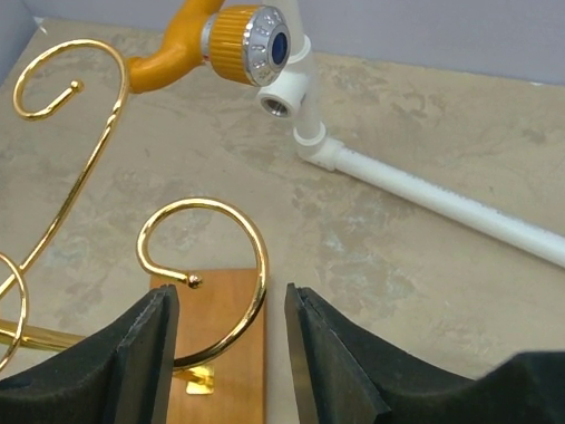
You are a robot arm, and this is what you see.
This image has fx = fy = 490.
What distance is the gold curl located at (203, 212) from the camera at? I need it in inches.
21.3 in
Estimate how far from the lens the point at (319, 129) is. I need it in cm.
49.5 cm
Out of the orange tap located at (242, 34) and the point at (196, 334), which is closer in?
the orange tap located at (242, 34)
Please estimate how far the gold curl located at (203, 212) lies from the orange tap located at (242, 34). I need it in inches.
13.3 in
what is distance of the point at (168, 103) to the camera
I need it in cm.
60.9 cm
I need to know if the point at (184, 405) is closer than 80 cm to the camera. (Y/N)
Y
